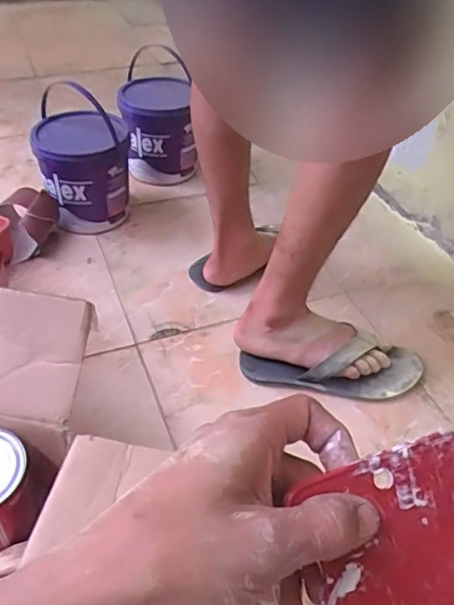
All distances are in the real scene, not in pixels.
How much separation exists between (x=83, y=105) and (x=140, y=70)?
2.321 ft

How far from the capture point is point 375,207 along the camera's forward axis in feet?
4.185

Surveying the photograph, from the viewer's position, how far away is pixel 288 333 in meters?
0.887

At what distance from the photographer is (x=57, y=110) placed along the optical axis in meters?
1.152

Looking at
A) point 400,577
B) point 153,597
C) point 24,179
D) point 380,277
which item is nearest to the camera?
point 153,597

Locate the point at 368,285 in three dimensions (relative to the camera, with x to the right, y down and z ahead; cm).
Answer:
(27.1, -3.3, 108.0)

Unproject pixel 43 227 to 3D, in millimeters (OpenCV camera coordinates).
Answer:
(-357, -147, 1096)

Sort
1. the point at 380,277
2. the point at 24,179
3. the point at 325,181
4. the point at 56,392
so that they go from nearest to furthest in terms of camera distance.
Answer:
the point at 56,392
the point at 325,181
the point at 380,277
the point at 24,179

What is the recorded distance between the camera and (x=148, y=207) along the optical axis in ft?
4.138

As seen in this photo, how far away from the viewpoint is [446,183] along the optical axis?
1.172 metres

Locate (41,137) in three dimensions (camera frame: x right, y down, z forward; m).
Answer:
(-0.348, -0.309, 1.051)

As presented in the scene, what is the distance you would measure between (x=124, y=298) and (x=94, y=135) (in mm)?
321

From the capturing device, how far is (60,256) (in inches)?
45.01

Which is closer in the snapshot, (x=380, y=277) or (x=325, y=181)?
(x=325, y=181)

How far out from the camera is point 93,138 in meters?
1.063

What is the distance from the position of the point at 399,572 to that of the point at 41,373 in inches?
19.47

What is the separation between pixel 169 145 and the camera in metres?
1.240

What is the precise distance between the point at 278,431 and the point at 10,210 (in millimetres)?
971

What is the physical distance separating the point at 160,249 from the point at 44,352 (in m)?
0.533

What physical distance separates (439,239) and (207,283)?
0.508 metres

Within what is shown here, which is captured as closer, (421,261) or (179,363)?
(179,363)

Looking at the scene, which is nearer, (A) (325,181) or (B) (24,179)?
(A) (325,181)

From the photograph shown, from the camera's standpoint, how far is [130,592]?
21.5 centimetres
